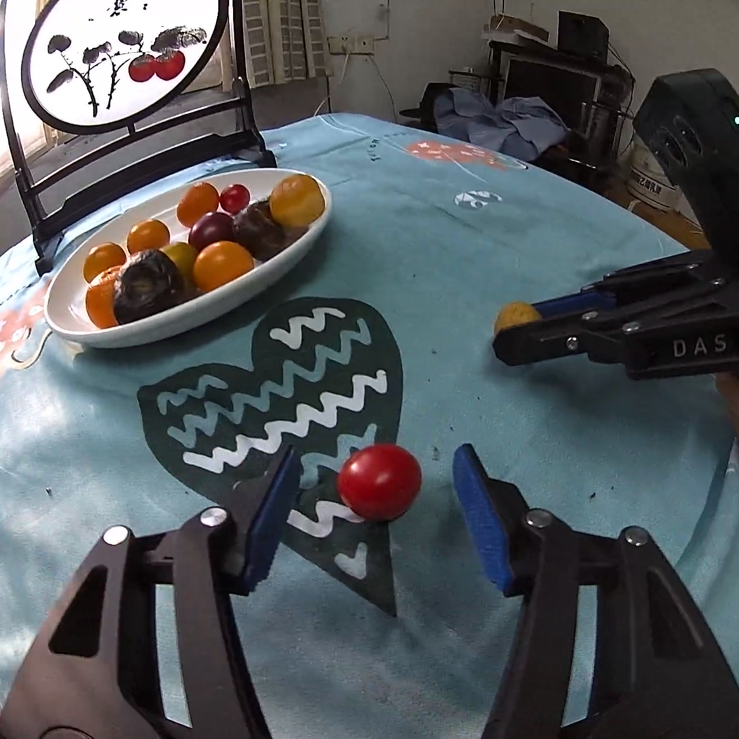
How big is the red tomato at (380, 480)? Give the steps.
Actual size ~ 3.0 cm
Endpoints: (352, 511), (408, 451)
Size in pixels = sqrt((408 - 352)**2 + (511 - 451)**2) = 82 px
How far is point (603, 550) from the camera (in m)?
0.06
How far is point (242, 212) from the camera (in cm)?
21.0
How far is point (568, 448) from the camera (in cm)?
14.4
